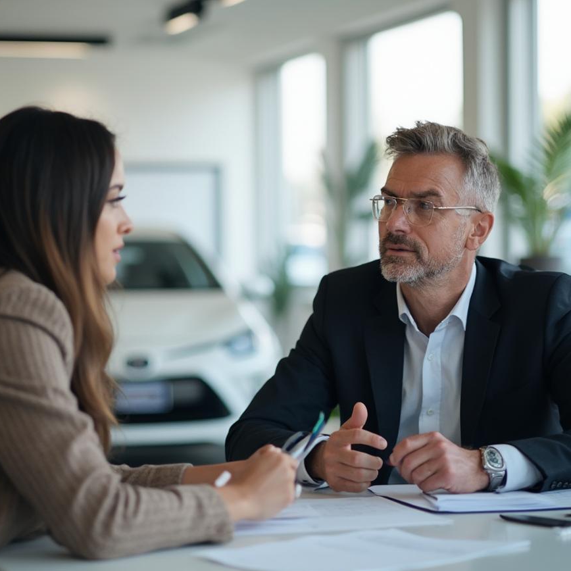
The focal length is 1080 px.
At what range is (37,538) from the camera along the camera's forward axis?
170cm

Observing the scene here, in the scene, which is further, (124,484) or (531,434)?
(531,434)

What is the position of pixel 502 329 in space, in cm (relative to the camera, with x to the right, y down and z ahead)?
(50, 10, 250)

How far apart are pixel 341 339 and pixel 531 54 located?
5683 mm

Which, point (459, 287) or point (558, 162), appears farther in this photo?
point (558, 162)

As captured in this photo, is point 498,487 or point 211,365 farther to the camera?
point 211,365

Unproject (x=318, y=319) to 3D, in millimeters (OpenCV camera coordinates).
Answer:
(81, 84, 2670)

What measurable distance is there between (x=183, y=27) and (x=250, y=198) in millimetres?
2693

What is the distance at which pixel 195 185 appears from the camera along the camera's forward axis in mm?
12262

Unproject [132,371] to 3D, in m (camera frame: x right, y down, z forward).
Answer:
(-0.75, 0.42, 5.24)

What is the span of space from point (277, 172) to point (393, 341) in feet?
32.0

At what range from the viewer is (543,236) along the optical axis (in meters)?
6.64

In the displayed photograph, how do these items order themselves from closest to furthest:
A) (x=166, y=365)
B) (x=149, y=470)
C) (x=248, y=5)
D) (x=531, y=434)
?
1. (x=149, y=470)
2. (x=531, y=434)
3. (x=166, y=365)
4. (x=248, y=5)

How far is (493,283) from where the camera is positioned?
266 cm

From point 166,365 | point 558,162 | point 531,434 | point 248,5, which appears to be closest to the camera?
point 531,434

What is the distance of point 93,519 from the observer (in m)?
1.47

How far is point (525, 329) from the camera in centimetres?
249

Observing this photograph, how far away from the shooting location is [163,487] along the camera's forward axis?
6.03 ft

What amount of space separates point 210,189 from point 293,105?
4.78 ft

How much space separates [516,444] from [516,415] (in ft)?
1.13

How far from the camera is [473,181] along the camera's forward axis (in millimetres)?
2694

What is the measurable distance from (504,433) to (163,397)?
308 cm

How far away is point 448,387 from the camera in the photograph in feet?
8.30
